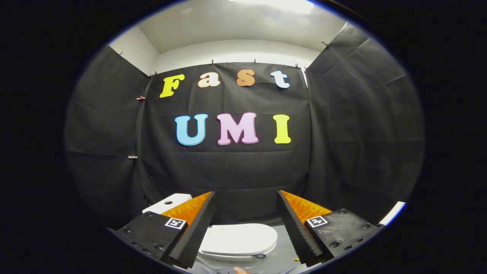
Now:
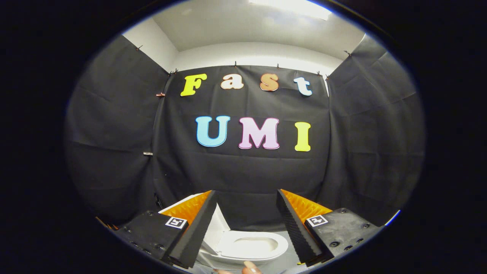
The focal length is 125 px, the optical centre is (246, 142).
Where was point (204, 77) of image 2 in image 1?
[182, 77]
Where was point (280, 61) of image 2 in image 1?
[258, 56]
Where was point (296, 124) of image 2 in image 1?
[274, 117]
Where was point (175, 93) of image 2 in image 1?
[155, 95]
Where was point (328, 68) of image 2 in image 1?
[306, 60]
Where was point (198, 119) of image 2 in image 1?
[176, 119]
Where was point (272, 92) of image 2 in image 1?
[249, 87]
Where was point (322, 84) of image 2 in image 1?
[301, 76]
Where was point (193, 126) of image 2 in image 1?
[173, 127]
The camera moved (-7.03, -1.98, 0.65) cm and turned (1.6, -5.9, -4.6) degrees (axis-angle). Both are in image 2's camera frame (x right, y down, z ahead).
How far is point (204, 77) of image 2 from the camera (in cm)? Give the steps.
In image 1: (182, 77)
Lens distortion: too large to triangulate
Depth ≈ 125.4 cm
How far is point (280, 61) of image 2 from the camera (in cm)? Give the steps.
In image 1: (258, 56)
Lens distortion: too large to triangulate
Depth ≈ 133.7 cm
